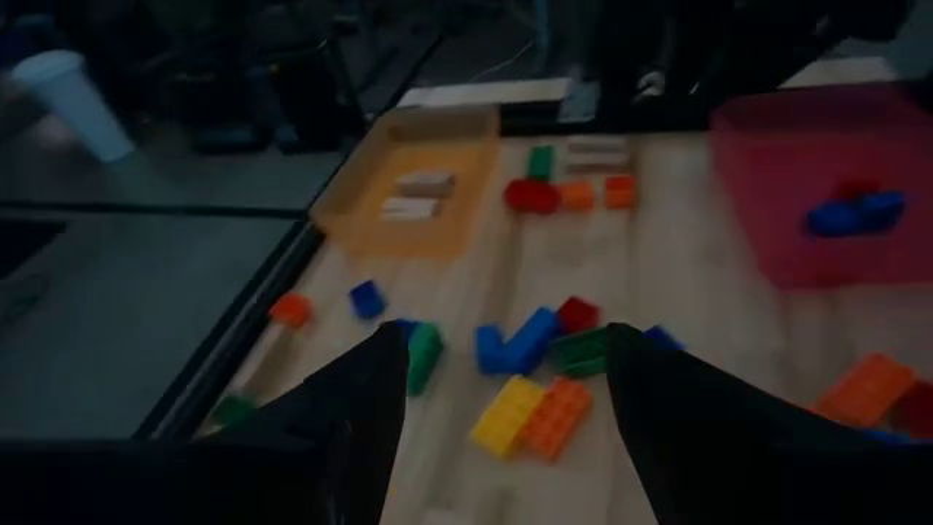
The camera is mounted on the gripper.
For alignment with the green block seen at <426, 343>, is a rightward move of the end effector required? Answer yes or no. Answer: no
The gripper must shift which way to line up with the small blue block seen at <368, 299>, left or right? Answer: left
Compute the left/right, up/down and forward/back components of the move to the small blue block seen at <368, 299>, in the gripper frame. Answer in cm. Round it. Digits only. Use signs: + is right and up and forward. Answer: (-12, -15, 37)
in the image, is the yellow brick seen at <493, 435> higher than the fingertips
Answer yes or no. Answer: no
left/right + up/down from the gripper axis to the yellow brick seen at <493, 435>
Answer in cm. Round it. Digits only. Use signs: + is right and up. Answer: (1, -20)
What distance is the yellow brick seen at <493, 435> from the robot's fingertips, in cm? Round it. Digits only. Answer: 29
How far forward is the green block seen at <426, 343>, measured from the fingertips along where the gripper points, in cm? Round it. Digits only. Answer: 29
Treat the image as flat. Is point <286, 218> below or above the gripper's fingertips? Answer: above
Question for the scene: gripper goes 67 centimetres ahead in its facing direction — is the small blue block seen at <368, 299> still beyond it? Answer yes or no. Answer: no
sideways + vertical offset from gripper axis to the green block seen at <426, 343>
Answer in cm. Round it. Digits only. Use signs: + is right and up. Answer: (-5, -16)
